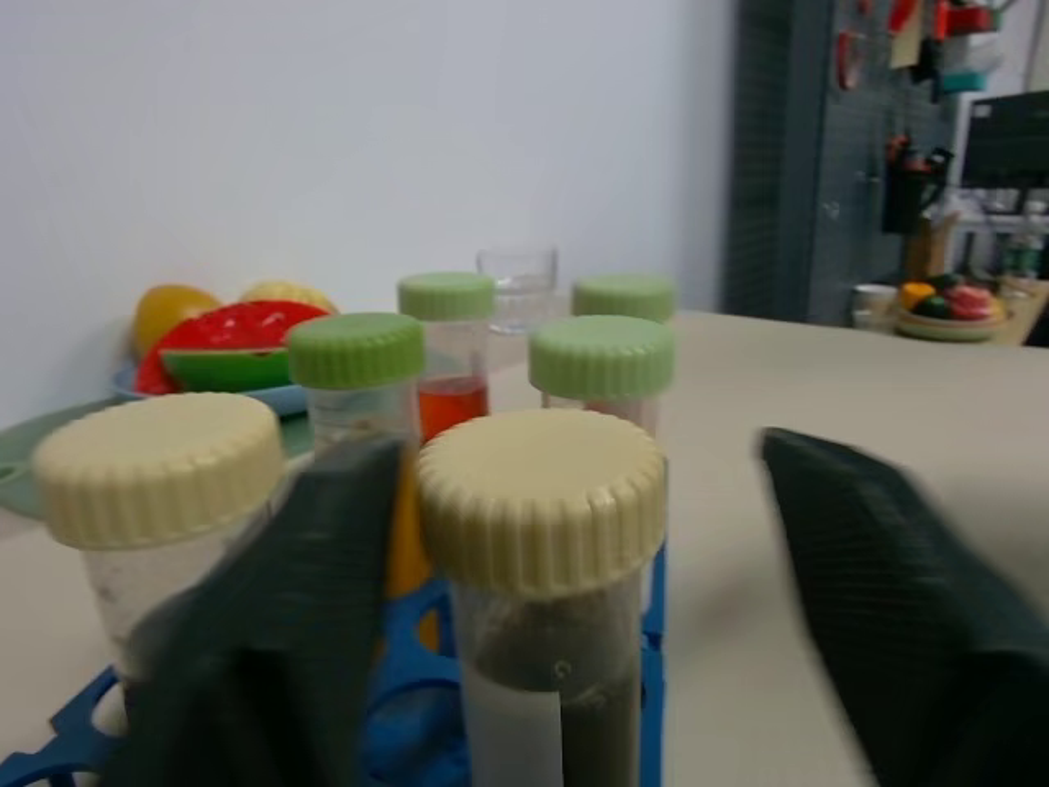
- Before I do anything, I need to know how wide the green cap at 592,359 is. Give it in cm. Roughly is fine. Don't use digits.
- three centimetres
